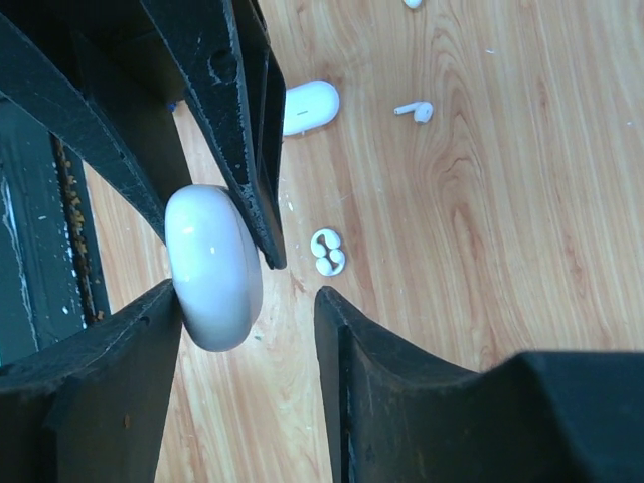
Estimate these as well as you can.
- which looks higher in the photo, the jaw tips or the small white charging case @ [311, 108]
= the small white charging case @ [311, 108]
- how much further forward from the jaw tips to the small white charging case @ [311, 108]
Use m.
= 0.254
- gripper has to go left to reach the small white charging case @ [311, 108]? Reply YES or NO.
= NO
